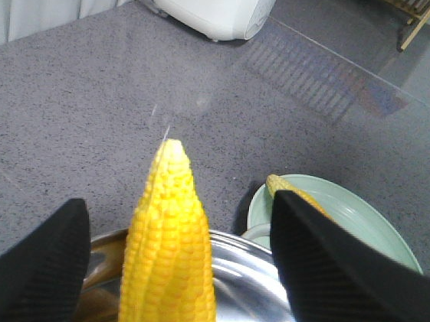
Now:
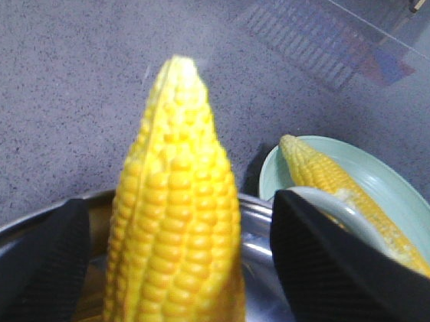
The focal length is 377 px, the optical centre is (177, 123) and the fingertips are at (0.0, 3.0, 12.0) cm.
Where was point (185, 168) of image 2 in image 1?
[173, 216]
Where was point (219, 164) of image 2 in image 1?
[196, 212]
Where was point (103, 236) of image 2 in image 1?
[116, 262]
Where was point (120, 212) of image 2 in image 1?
[131, 245]
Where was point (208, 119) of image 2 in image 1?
[189, 182]
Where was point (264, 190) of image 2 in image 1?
[252, 223]
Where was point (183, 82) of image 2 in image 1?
[173, 157]
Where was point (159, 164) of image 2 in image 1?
[156, 213]
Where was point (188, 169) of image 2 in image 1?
[175, 217]
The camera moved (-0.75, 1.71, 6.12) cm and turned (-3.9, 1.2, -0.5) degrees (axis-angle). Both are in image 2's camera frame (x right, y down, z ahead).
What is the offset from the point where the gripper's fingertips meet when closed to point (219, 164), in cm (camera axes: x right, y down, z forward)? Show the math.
In image 1: (196, 212)
Lens distortion: small
Without the rotation = (196, 212) rotated by (3.9, -1.2, 0.5) degrees = (187, 185)
Parallax in x = 187 − 219 = -32 px
Pixels from centre = 187 − 177 = 10 px
Depth = (focal length × move right − pixels from centre × move ahead) ÷ parallax = (377 × (-0.75) − 10 × 6.12) ÷ (-32) = (-282.75 − 61.2) ÷ (-32) = -343.95 ÷ (-32) = 10.7 cm
Right of the camera = (x − centre x) × depth ÷ focal length = (219 − 177) × 10.7 ÷ 377 = 1.2 cm
Down from the camera = (y − centre y) × depth ÷ focal length = (164 − 123) × 10.7 ÷ 377 = 1.2 cm
From the fingertips = (right, down, depth) − fingertips = (1.2, 1.2, 10.7) − (0.0, 3.0, 12.0) = (1.2, -1.8, -1.3) cm
Between the fingers? no
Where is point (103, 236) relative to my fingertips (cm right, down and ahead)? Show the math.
In image 1: (116, 262)
Lens distortion: small
Without the rotation = (116, 262) rotated by (3.9, -1.2, 0.5) degrees = (108, 233)
Parallax in x = 108 − 103 = 5 px, too small to triangulate
Estimated depth ≈ 13.6 cm
Right of the camera = (x − centre x) × depth ÷ focal length = (103 − 177) × 13.6 ÷ 377 = -2.7 cm
Down from the camera = (y − centre y) × depth ÷ focal length = (236 − 123) × 13.6 ÷ 377 = 4.1 cm
From the fingertips = (right, down, depth) − fingertips = (-2.7, 4.1, 13.6) − (0.0, 3.0, 12.0) = (-2.7, 1.1, 1.6) cm
Between the fingers? maybe
